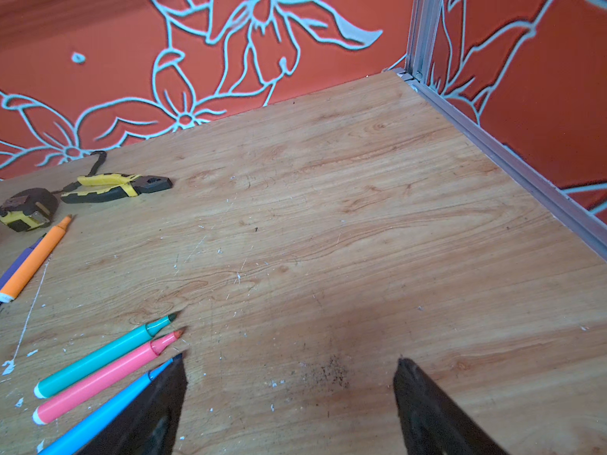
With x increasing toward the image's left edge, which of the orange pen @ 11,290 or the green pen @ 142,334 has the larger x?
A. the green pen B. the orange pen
B.
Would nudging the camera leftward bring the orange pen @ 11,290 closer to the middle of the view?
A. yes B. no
A.
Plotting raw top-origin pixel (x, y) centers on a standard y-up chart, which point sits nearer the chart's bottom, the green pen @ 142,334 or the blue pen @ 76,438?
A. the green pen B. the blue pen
A.
